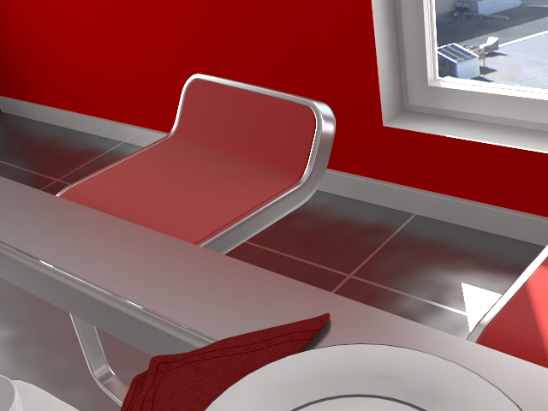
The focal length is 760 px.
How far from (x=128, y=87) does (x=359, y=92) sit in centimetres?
121

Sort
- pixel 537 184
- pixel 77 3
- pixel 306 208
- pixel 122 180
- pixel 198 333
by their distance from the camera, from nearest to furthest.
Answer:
pixel 198 333 → pixel 122 180 → pixel 537 184 → pixel 306 208 → pixel 77 3

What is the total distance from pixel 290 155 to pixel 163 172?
254 mm

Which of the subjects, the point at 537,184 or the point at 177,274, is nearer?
the point at 177,274

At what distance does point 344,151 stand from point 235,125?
1.23 metres

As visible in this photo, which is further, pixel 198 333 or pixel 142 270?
pixel 142 270

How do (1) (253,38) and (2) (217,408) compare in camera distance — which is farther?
(1) (253,38)

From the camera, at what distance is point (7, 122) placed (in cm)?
392

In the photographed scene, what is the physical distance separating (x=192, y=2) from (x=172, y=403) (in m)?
2.41

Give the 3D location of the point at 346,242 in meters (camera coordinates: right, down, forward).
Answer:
(0.23, 0.12, 2.47)

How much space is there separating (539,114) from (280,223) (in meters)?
0.90

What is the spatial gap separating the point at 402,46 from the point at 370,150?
0.35m

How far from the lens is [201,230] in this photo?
1.22 m

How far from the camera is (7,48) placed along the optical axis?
3.75 m

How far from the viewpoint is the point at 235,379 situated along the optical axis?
1.75ft

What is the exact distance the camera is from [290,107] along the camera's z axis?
136cm

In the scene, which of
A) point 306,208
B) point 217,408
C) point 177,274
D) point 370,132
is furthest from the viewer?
point 306,208

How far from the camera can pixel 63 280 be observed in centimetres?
68

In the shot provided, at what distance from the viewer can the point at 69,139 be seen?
3580 millimetres

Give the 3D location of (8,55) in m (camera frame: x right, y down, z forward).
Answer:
(-1.35, -0.77, 3.77)

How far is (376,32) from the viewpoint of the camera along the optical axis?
2.33 m

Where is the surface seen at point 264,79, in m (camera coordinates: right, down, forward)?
(-0.04, -0.45, 2.72)

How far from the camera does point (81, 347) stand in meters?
0.59
